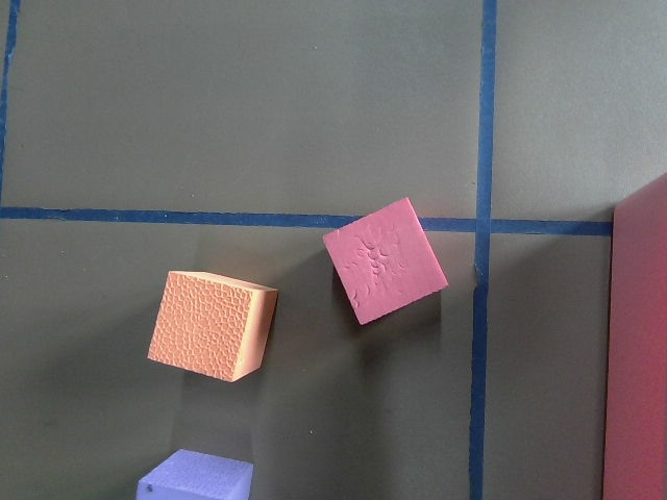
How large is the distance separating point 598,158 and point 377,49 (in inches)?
7.06

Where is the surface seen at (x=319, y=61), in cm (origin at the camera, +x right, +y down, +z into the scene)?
(-1.2, -14.5, 37.3)

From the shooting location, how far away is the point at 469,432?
339mm

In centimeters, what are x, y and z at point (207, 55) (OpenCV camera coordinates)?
(-10.2, -15.5, 38.7)

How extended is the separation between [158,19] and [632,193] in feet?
1.269

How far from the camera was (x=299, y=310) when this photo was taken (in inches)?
14.27

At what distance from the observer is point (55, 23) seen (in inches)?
16.08

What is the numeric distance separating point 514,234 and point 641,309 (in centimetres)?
9.4

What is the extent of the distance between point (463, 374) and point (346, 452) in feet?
0.335

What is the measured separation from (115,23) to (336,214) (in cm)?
24.8

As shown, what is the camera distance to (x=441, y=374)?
0.345m

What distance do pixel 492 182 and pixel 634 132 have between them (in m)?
0.102

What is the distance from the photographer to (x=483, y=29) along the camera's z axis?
35.7 cm

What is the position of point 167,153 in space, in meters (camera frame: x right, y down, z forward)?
(-0.134, -0.076, 0.386)

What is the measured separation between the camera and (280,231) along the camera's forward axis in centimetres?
36.9

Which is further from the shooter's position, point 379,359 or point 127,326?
point 127,326

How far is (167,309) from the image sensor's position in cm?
31.3

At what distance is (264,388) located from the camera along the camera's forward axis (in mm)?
362

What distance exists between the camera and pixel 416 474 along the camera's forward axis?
1.124ft

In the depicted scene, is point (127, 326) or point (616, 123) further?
point (127, 326)

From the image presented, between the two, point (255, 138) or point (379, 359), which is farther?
point (255, 138)
